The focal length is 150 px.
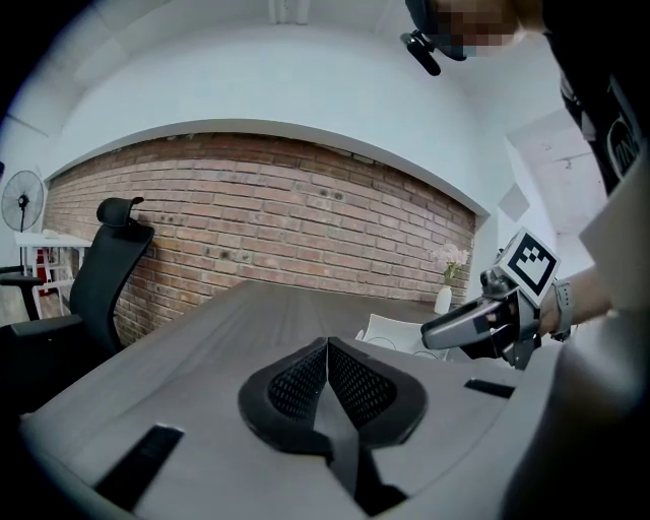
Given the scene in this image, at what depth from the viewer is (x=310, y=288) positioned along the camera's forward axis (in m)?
0.688

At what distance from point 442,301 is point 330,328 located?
0.551 meters

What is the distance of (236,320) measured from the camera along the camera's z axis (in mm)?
275

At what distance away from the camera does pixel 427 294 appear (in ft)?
2.658

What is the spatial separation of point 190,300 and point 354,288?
808 millimetres

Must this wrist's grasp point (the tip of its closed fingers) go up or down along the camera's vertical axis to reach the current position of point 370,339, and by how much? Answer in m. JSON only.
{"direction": "down", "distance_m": 0.114}

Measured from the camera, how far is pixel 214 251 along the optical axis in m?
0.607

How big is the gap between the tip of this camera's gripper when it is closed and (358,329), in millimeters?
271

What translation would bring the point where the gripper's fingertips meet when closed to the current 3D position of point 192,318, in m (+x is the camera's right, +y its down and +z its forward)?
(-0.263, 0.059, 0.120)

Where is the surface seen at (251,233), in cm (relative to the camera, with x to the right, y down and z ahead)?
(-32.5, -12.0, 63.3)

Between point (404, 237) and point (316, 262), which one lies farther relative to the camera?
point (404, 237)

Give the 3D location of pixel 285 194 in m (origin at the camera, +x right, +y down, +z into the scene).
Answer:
(-0.177, -0.299, 0.652)

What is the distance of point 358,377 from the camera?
7.4 centimetres

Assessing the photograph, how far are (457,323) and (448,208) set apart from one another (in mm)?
1038

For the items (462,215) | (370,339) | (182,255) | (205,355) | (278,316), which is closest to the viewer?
(205,355)

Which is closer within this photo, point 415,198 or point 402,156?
point 402,156

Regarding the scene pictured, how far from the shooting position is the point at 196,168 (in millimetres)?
565

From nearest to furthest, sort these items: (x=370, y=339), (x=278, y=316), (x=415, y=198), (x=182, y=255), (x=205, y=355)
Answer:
1. (x=205, y=355)
2. (x=370, y=339)
3. (x=278, y=316)
4. (x=182, y=255)
5. (x=415, y=198)

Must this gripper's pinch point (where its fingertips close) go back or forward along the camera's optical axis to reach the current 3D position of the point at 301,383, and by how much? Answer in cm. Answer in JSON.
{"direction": "back", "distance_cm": 3.6}

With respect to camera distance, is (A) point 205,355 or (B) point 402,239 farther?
(B) point 402,239

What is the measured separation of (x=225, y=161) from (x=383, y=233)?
33.89 inches

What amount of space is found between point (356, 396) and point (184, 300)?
0.879 m

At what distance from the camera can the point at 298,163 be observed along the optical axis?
653 mm

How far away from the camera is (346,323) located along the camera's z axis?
371mm

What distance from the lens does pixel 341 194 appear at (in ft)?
2.284

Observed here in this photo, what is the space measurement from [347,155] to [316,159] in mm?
167

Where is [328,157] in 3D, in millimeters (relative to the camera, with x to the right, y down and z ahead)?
(18, -508, 676)
